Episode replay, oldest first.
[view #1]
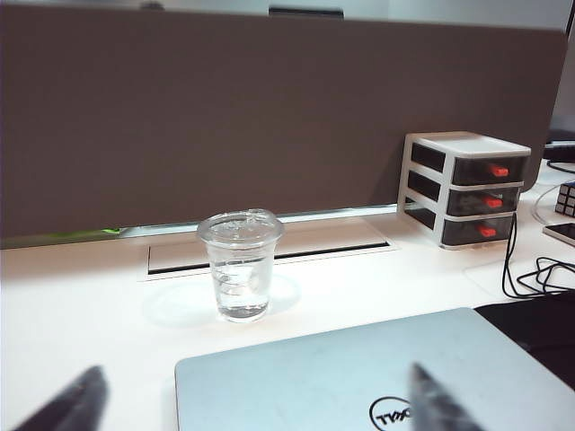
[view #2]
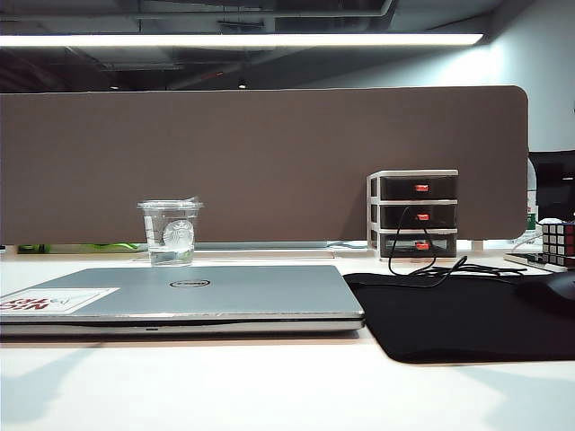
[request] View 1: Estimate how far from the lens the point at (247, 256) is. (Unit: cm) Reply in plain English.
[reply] Around 42.5 cm.
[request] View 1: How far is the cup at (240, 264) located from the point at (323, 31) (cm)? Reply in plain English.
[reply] That's roughly 39.1 cm.
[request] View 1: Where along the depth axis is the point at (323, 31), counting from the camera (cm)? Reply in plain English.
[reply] Looks like 61.5 cm.
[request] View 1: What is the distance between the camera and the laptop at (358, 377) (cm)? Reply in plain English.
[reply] Depth: 35.7 cm.
